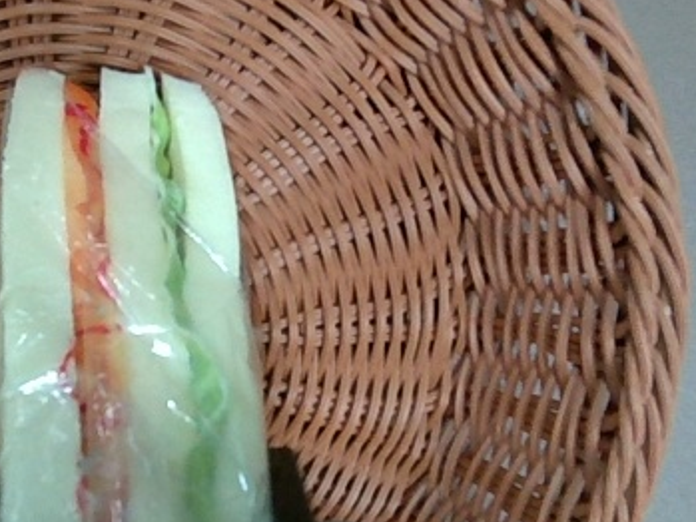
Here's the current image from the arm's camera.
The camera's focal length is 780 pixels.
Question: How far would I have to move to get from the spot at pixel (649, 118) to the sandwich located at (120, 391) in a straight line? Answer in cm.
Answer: About 12.5 cm.

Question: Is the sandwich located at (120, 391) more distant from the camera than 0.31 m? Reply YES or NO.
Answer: NO.

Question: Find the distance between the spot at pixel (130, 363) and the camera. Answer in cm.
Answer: About 14.2 cm.

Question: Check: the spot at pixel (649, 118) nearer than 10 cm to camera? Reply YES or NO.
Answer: NO.

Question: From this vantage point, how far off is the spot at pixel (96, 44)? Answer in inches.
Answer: About 7.5 in.

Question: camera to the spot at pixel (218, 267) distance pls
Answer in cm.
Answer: About 15.9 cm.

